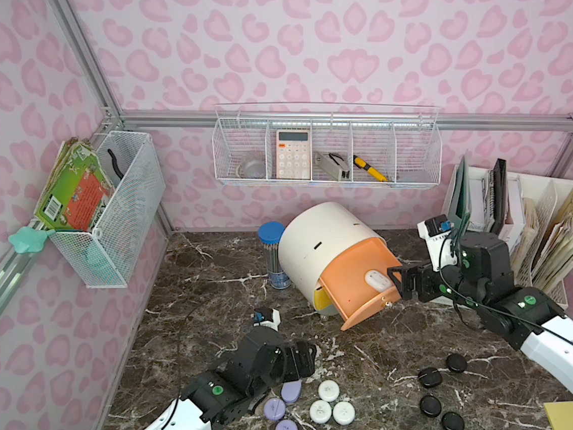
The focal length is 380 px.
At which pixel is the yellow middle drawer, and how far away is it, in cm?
(321, 299), 88.1 cm
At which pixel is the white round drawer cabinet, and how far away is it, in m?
(312, 235), 0.931 m
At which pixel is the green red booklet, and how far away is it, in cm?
(78, 188), 74.6 cm
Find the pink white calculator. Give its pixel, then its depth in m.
(293, 159), 0.973 m
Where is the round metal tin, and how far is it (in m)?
(250, 168), 0.959 m
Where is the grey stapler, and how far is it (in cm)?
(337, 172), 91.2 cm
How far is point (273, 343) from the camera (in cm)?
60.1
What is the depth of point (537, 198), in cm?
101.4
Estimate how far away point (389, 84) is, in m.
0.924
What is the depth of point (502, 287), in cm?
56.1
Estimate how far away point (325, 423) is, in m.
0.844
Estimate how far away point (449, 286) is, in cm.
63.0
